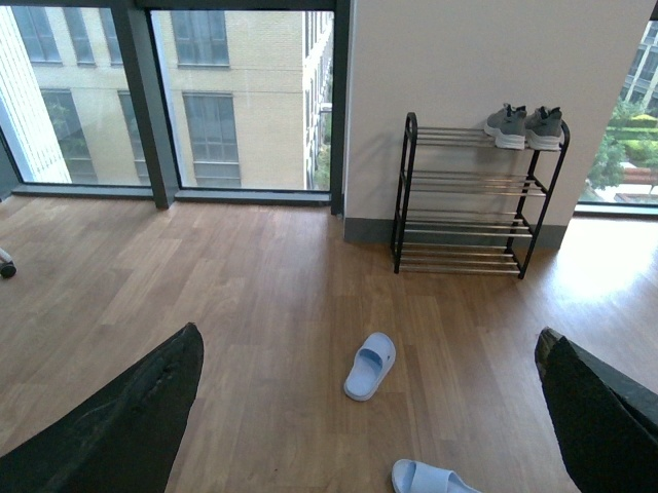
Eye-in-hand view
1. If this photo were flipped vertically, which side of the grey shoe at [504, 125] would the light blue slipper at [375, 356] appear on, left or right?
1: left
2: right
1: left
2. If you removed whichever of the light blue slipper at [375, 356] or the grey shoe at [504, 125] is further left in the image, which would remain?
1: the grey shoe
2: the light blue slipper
1: the grey shoe
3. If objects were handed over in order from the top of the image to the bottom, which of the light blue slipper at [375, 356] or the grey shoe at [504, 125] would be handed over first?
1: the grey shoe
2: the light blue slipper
1: the grey shoe
